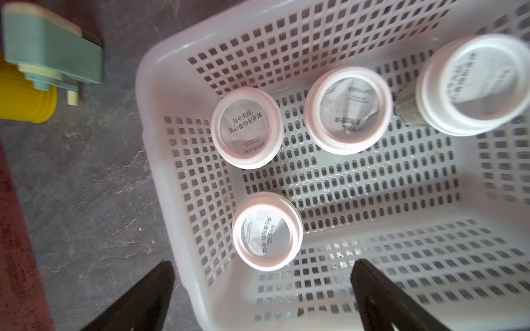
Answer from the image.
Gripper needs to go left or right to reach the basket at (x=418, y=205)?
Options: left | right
right
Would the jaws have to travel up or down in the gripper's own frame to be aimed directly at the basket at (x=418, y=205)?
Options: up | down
down
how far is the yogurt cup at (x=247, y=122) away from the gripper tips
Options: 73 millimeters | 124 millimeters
124 millimeters
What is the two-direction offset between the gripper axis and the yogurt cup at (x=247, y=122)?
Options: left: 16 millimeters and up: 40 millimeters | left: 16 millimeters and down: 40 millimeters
left: 16 millimeters and up: 40 millimeters
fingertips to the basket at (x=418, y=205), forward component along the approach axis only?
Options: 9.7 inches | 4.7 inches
4.7 inches
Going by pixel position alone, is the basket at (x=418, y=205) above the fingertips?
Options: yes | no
yes
